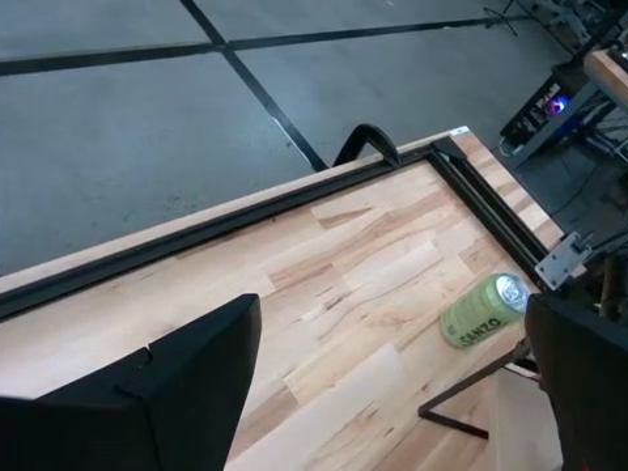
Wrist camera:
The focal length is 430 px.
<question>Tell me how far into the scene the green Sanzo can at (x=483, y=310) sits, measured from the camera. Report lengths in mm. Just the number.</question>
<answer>523</answer>
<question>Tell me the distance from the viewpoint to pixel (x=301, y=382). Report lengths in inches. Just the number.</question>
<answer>19.1</answer>
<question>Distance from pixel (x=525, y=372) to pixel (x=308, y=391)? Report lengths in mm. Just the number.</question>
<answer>236</answer>
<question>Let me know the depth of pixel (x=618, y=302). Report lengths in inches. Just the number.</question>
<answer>14.1</answer>
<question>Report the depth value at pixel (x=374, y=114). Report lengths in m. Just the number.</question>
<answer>2.328</answer>
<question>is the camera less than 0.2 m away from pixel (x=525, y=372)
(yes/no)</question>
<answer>No.</answer>
